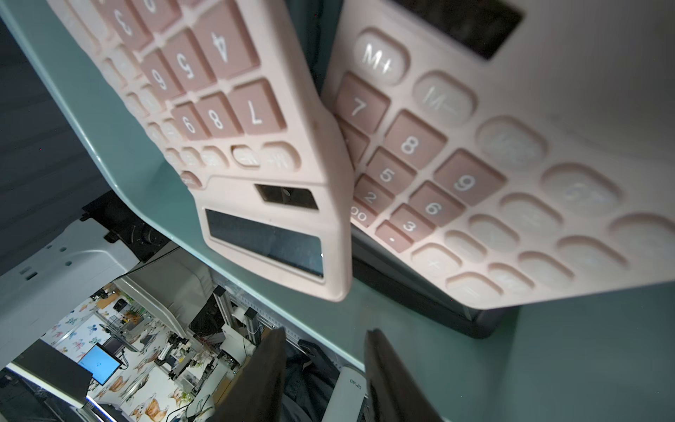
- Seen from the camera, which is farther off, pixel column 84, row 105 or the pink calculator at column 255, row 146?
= pixel column 84, row 105
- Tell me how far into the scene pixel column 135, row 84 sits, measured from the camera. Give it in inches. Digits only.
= 4.0
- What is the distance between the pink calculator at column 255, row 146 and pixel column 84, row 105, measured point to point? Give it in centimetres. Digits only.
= 12.2
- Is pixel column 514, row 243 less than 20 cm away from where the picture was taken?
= yes
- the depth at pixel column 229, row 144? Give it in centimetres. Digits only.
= 9.5
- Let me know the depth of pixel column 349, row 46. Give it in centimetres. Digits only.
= 7.4
